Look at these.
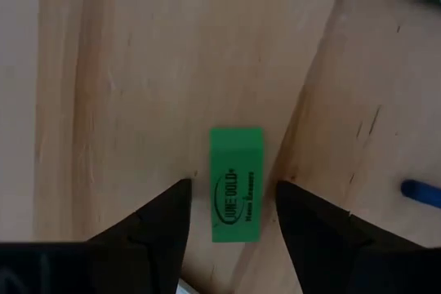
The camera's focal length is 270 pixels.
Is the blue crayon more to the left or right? right
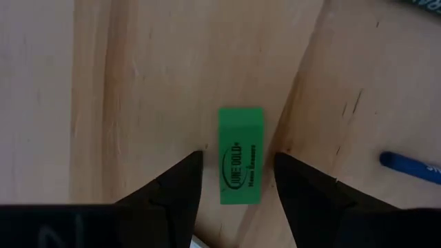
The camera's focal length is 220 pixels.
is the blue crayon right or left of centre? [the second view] right
